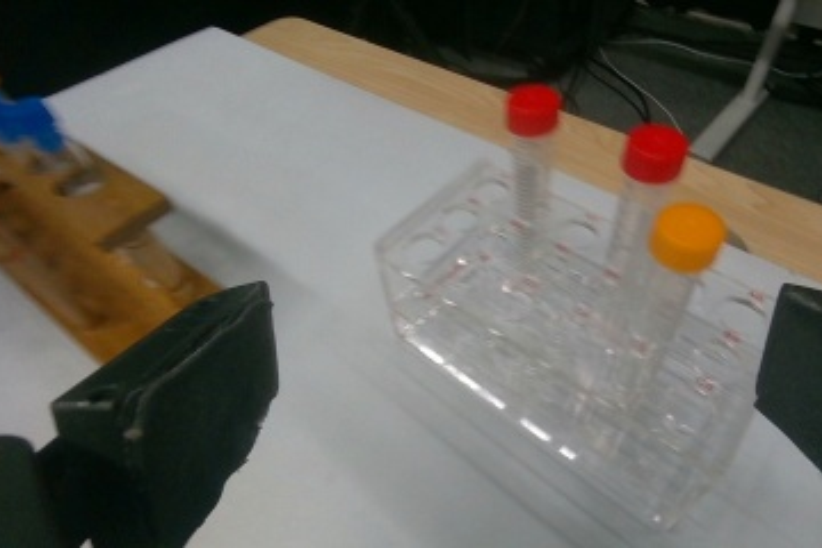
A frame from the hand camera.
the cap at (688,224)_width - 19 mm
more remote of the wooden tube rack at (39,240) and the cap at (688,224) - the wooden tube rack
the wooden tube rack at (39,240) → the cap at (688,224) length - 370 mm
